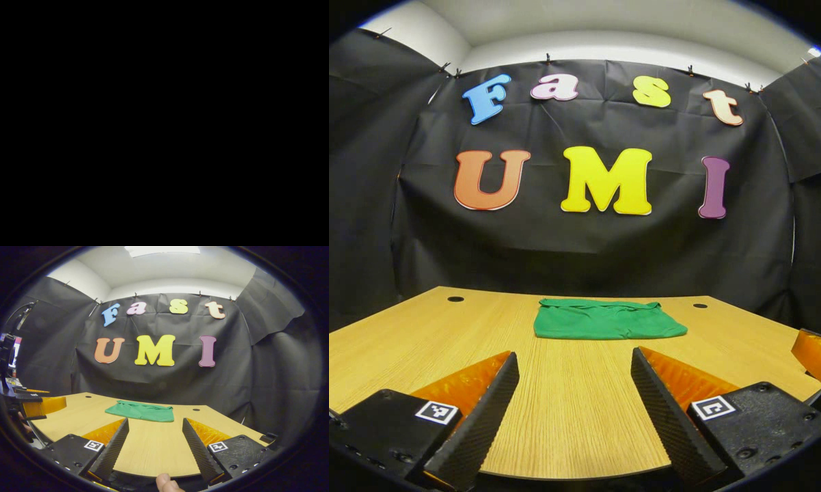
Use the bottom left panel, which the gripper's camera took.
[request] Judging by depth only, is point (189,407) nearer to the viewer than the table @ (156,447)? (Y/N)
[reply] N
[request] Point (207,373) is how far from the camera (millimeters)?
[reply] Estimated at 884 millimeters.
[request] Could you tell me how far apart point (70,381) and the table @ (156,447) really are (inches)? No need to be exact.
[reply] That's roughly 42 inches.
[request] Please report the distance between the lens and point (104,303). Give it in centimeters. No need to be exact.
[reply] It's 108 centimeters away.
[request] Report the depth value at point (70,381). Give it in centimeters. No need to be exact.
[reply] I'd say 79 centimeters.
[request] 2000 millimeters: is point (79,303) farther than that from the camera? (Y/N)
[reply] N
